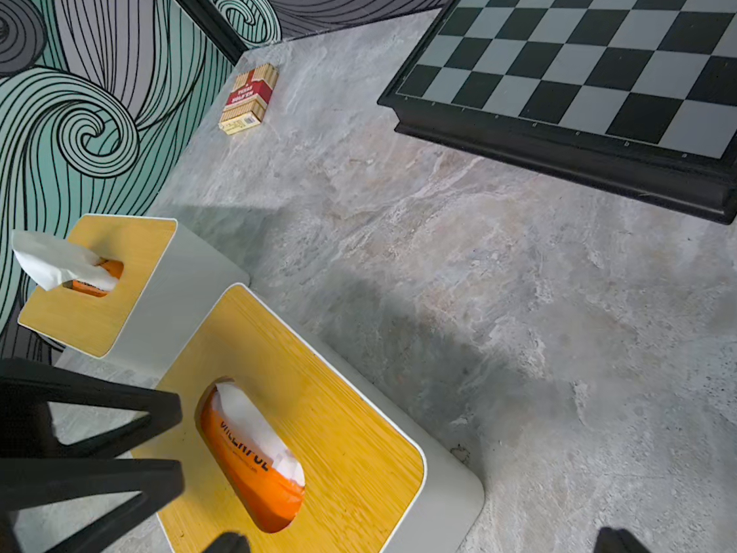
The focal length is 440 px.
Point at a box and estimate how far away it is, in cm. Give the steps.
Pixel: (252, 86)
Endpoints: (235, 133), (262, 65)
Size in the image = √((262 − 235)² + (133 − 65)²) = 73 px
Physical size ≈ 10.3 cm
Distance = focal length × physical size / size in the image = 440 × 10.3 / 73 = 62.1 cm
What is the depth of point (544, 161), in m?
0.332
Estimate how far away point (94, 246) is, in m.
0.466
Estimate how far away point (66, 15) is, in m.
0.617
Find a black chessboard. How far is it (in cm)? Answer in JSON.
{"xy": [628, 84], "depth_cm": 30.0}
